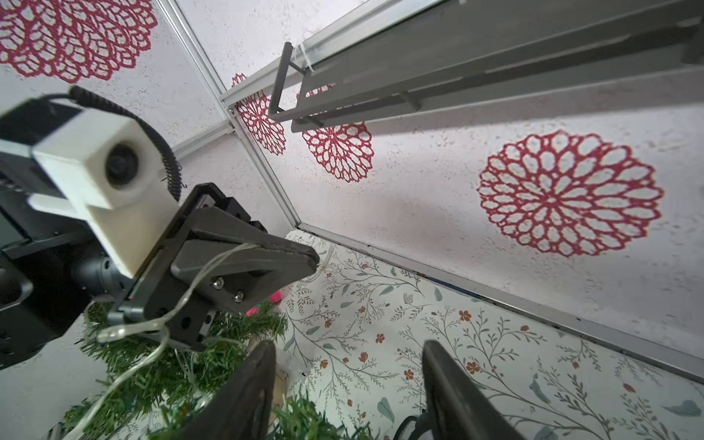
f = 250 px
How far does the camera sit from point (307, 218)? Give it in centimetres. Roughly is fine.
about 85 centimetres
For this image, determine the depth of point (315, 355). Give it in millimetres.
about 457 millimetres
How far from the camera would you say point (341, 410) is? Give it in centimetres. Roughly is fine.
about 37 centimetres
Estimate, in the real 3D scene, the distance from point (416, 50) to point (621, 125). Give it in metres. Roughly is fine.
about 0.20 metres
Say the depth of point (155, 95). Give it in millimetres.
about 617 millimetres
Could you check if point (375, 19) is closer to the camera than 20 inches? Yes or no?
yes
